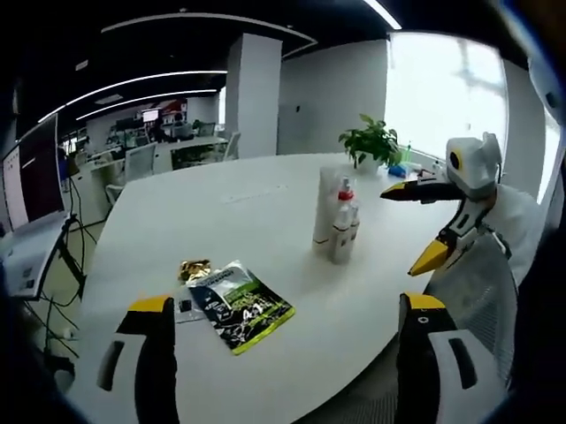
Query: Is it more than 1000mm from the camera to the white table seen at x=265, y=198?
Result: No.
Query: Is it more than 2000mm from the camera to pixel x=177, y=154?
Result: Yes.
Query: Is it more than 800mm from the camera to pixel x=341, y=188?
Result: No.
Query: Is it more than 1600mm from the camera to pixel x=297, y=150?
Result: Yes.
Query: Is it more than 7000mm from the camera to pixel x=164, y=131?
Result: No.
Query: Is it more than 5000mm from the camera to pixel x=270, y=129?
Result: No.
